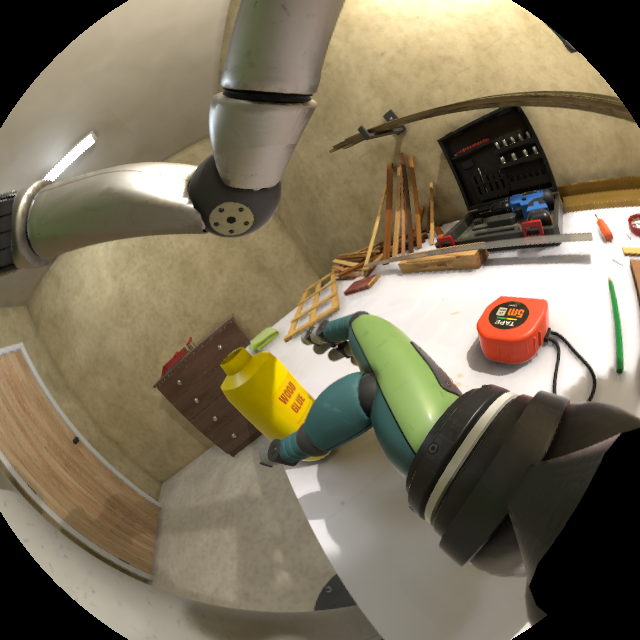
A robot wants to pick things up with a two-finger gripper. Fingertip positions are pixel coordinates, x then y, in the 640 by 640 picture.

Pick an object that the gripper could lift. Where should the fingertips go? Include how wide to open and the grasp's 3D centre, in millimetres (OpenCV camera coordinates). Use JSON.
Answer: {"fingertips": [[605, 317], [626, 319]], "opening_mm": 29, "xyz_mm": [290, -2, 75]}

